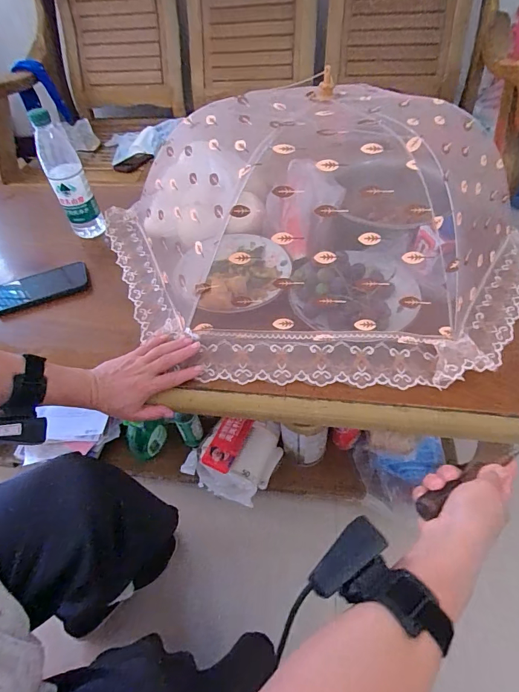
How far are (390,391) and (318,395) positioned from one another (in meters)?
0.10

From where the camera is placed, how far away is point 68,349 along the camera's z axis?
1.976ft

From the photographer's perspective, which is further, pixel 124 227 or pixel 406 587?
pixel 124 227

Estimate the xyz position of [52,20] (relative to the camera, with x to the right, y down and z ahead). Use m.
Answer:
(-0.828, -1.300, 1.489)

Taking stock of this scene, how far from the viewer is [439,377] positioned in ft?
1.63

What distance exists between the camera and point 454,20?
1.38 meters

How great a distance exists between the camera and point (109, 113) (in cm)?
166.5

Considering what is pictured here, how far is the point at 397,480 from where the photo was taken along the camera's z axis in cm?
78.2

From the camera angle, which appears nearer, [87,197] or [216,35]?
[87,197]

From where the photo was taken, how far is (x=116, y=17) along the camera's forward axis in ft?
4.69

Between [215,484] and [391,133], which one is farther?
[215,484]

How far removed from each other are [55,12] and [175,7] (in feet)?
1.54

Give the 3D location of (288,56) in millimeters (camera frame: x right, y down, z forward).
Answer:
(114, -1141, 1470)

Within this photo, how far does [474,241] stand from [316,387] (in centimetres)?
33.1

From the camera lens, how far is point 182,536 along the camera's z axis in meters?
0.90

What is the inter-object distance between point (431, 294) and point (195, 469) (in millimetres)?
598

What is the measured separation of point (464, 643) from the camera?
792 millimetres

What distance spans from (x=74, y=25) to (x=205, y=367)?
1715mm

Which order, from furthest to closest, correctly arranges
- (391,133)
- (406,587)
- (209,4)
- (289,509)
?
(209,4) > (289,509) > (391,133) > (406,587)

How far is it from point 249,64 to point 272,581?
70.27 inches

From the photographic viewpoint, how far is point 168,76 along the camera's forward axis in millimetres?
1529

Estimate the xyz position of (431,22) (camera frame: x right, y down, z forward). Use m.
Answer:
(0.641, -1.211, 1.392)

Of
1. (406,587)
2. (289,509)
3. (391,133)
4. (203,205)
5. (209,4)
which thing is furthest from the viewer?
(209,4)
